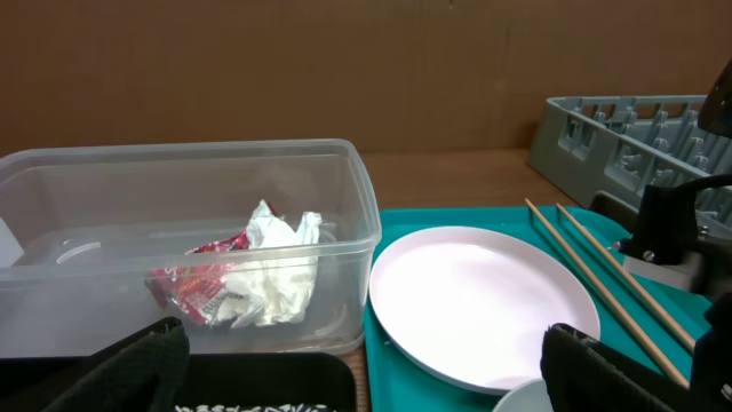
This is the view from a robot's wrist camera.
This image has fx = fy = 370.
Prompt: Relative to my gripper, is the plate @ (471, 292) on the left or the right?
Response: right

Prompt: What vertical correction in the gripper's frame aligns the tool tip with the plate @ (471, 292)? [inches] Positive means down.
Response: 5.6

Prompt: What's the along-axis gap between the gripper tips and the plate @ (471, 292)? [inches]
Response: 7.7

